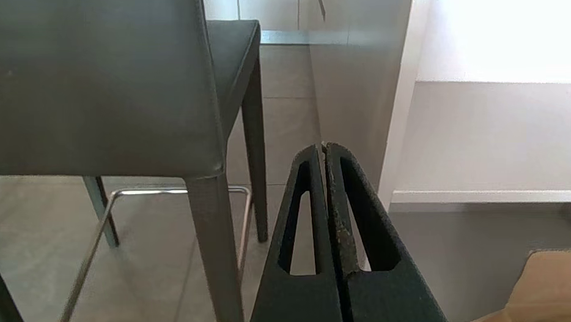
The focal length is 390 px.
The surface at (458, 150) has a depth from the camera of 0.549 meters.
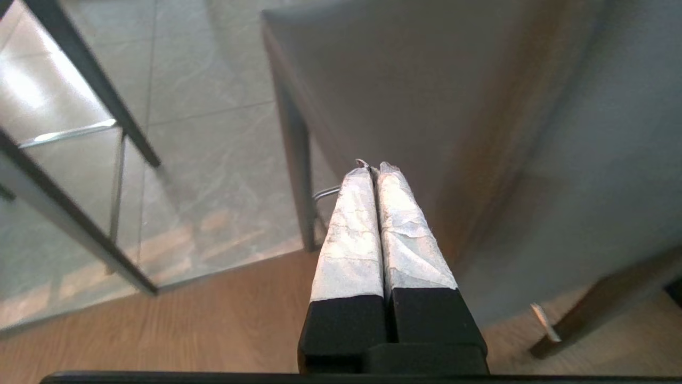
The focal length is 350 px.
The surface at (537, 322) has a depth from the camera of 0.805 meters.
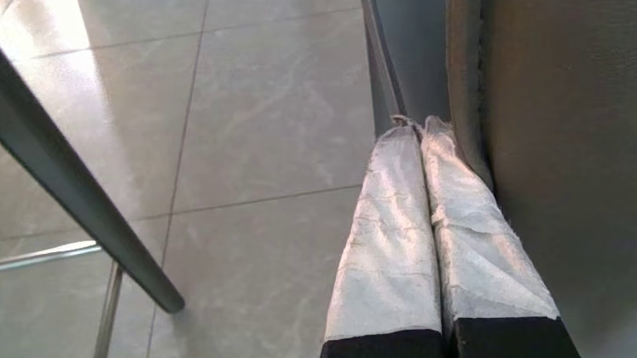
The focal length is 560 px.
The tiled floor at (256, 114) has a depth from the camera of 1.266 meters.
